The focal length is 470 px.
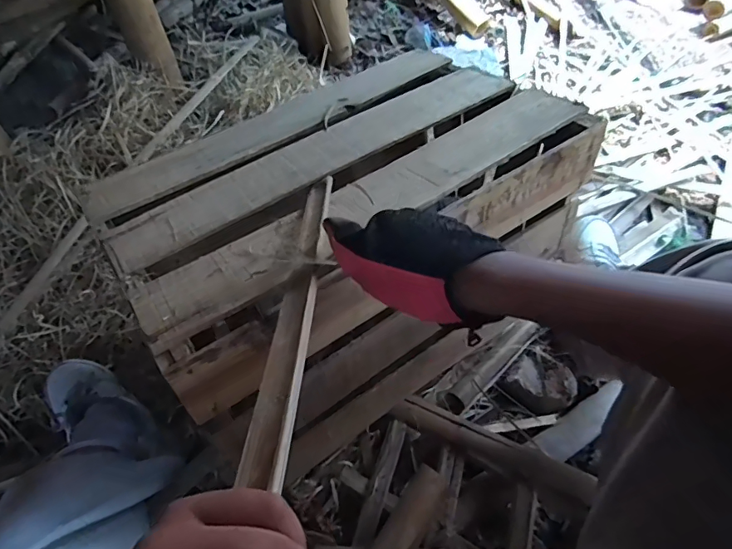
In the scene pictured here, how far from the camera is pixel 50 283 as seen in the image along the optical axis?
2.839 ft

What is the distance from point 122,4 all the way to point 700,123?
1.46 m

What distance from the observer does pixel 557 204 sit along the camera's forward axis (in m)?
0.68

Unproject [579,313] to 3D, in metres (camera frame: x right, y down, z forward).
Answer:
(0.148, 0.027, 0.332)

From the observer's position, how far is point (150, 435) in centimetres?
64.5

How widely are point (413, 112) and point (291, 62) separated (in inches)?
30.29

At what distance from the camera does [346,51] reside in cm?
143.0

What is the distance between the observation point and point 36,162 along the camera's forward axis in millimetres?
929

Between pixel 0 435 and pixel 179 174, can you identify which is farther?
pixel 0 435

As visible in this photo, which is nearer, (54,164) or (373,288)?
(373,288)

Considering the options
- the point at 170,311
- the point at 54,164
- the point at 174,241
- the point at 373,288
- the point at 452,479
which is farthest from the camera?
the point at 54,164

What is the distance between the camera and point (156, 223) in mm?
533

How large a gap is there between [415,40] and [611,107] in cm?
64.3

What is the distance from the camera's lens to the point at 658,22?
5.458 ft

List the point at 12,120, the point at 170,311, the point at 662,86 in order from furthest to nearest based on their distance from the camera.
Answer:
the point at 662,86 → the point at 12,120 → the point at 170,311

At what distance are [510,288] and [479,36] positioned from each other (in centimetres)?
150.1

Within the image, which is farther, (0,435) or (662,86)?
(662,86)

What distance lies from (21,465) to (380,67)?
866 millimetres

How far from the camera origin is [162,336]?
1.353 feet

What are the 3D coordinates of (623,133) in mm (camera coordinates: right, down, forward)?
(685, -377, 1278)

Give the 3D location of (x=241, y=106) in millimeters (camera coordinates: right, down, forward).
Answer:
(-300, -403, 1100)

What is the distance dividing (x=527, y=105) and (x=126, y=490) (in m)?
0.66

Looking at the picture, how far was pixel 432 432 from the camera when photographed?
27.64 inches
